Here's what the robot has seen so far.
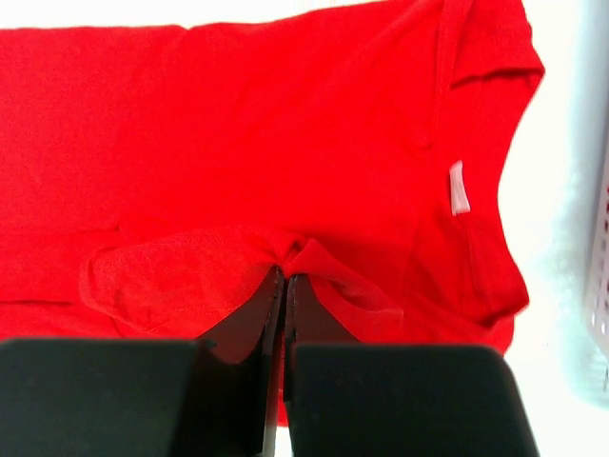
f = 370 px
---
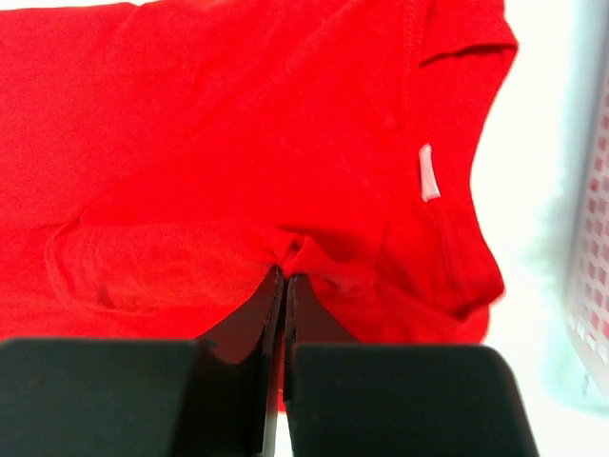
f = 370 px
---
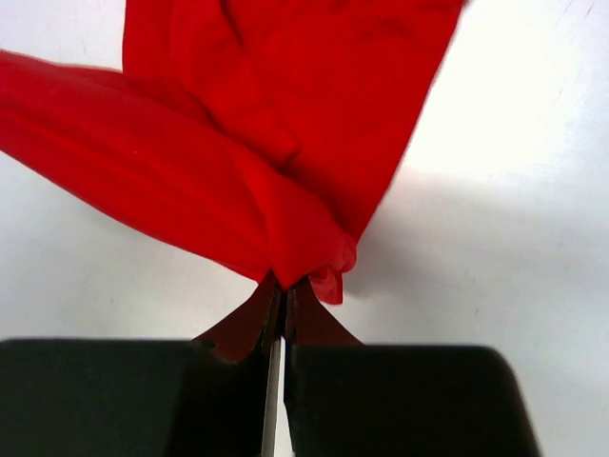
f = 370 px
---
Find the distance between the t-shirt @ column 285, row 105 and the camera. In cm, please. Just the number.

27.2

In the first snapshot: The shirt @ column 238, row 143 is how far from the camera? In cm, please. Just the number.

21.9

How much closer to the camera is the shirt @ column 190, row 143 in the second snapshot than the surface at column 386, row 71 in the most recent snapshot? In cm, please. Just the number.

3.4

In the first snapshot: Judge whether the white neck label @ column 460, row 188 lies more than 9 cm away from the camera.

Yes.

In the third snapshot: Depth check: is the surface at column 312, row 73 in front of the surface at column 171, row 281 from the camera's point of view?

Yes.

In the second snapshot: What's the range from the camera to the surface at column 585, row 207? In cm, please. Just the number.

19.6

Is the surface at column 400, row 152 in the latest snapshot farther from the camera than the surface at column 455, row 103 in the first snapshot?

Yes.

